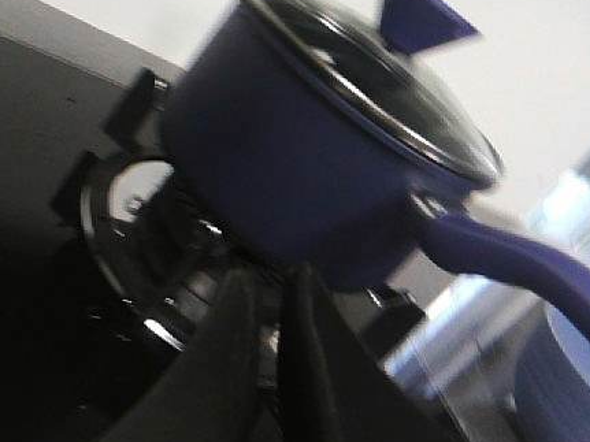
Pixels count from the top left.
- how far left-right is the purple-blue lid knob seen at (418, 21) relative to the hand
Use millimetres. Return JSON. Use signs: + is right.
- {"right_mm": 73}
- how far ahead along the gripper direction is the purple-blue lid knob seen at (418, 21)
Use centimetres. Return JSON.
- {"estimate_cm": 22.5}
